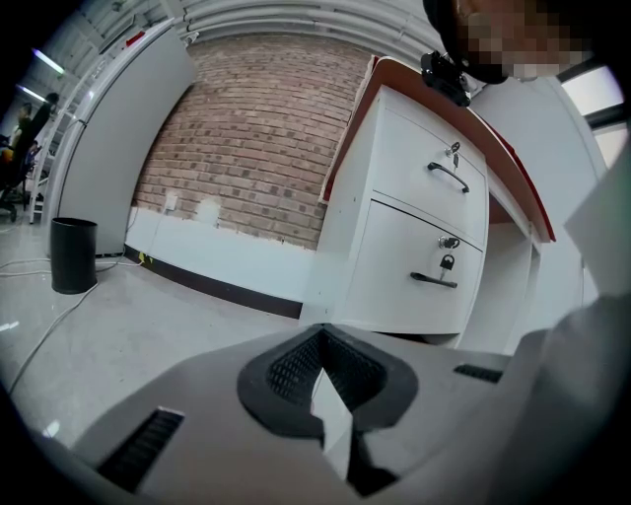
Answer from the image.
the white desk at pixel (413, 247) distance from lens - 203 millimeters.
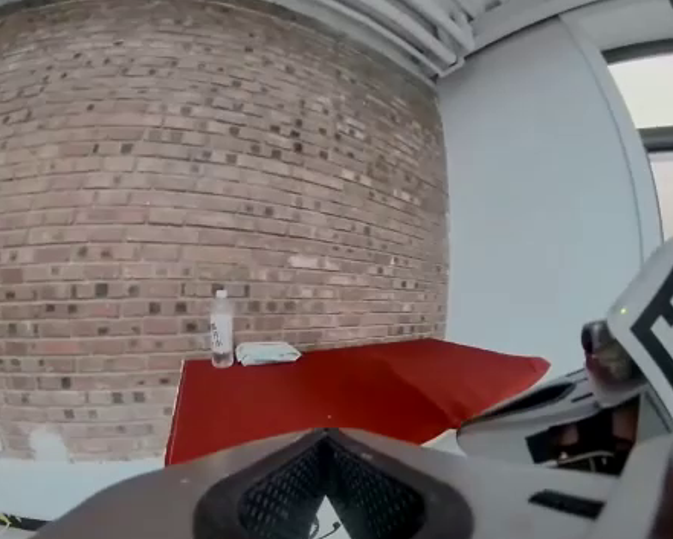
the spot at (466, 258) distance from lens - 1334 millimeters.
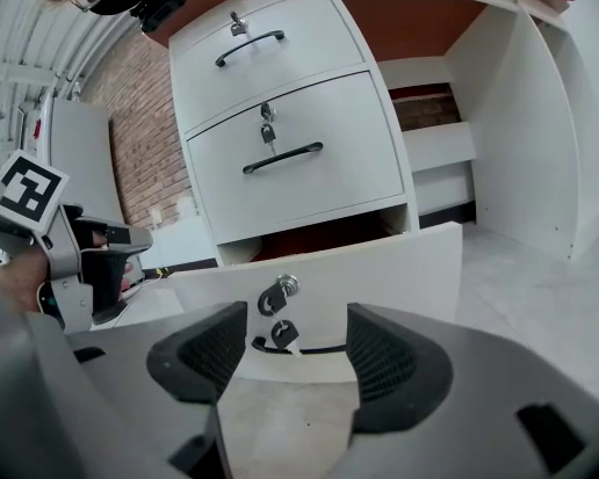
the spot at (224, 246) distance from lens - 294 millimeters.
